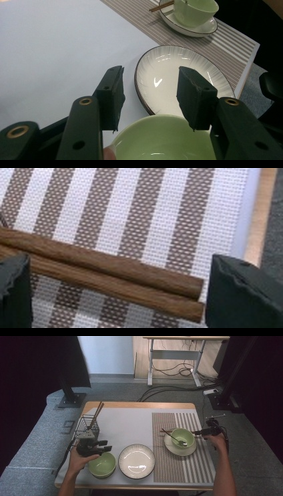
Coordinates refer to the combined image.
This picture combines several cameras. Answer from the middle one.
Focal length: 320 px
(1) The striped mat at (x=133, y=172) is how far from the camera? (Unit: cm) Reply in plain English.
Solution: The striped mat at (x=133, y=172) sits 16.0 centimetres from the camera.
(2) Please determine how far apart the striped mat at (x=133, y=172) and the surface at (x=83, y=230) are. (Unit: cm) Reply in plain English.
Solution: The actual distance between the striped mat at (x=133, y=172) and the surface at (x=83, y=230) is close to 3.9 centimetres.
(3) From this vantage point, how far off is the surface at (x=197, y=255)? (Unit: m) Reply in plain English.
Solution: The surface at (x=197, y=255) sits 0.147 metres from the camera.
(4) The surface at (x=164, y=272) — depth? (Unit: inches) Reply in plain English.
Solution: The distance between the lens and the surface at (x=164, y=272) is 4.1 inches.
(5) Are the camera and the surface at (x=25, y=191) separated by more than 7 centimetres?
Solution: yes
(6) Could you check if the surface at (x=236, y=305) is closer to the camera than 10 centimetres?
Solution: yes
